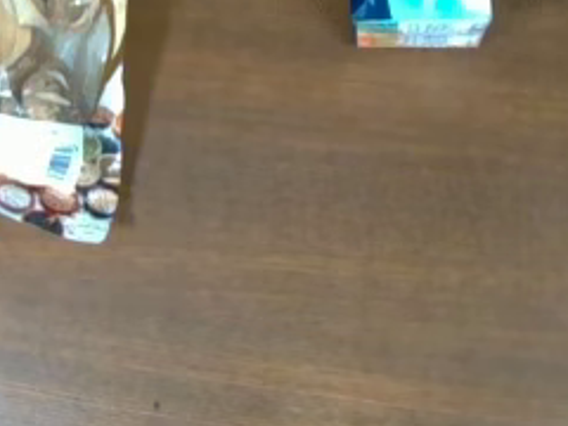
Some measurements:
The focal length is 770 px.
The camera sees point (124, 363) at a depth of 44 centimetres.
Point (536, 86) lies at roughly 43 centimetres from the camera.
Point (566, 379) and point (339, 301) are 13 centimetres apart.
Point (339, 301) appears at a camera distance of 43 centimetres.
The direct distance between point (150, 405) and point (536, 86) works out to 28 centimetres.
